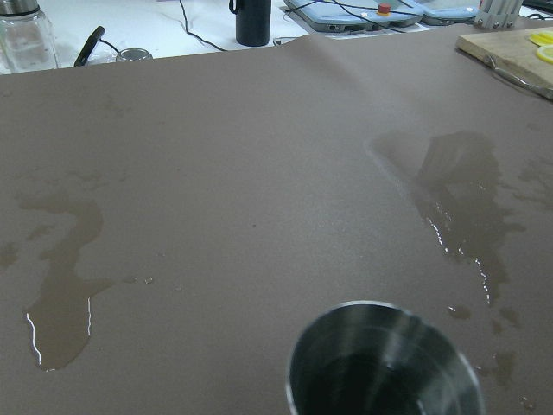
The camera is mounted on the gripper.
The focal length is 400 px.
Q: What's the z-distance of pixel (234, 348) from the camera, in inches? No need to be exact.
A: Looks like 9 in.
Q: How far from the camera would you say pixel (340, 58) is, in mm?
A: About 541 mm from the camera.
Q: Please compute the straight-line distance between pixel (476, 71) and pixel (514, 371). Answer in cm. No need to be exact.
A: About 44 cm, straight-line.
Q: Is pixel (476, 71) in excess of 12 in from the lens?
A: yes
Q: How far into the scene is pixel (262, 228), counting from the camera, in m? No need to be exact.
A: Roughly 0.30 m from the viewpoint.
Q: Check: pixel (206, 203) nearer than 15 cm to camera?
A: no
